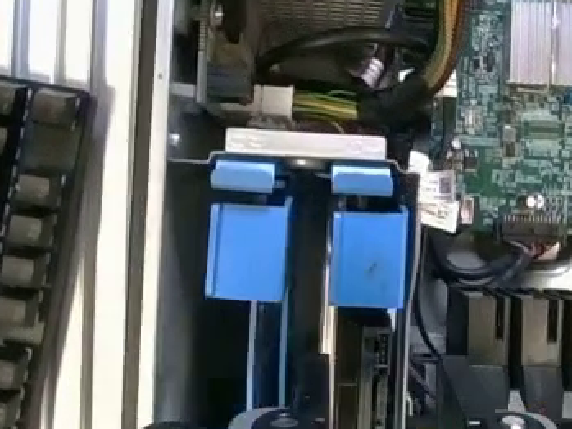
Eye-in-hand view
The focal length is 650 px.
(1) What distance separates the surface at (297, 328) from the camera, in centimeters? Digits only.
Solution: 21.3
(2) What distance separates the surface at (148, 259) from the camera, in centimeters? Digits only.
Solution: 16.6
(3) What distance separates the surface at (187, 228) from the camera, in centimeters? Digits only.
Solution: 19.1
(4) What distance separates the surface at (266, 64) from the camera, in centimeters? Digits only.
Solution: 24.4
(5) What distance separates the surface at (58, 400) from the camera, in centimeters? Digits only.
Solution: 34.6
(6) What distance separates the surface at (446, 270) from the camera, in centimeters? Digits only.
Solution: 30.4
